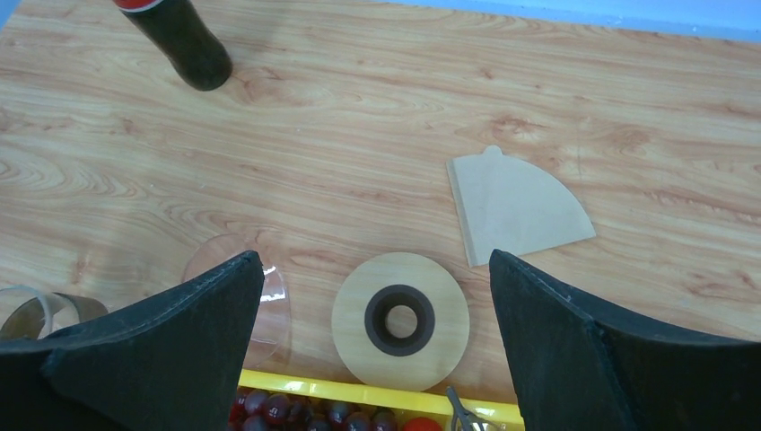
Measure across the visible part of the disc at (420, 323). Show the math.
True span ≈ 11.8 cm
Opposite edges: (333, 311), (468, 330)
Span in pixels = sqrt((468 - 333)^2 + (330 - 311)^2) = 136 px
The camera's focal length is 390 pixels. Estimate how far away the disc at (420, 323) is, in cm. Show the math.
Distance from the camera = focal length * true span / span in pixels = 390 * 11.8 / 136 = 33.8 cm
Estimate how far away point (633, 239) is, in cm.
35.7
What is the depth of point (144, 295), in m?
0.40
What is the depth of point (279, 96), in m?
0.46
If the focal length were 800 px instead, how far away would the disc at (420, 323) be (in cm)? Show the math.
Distance from the camera = focal length * true span / span in pixels = 800 * 11.8 / 136 = 69.4 cm
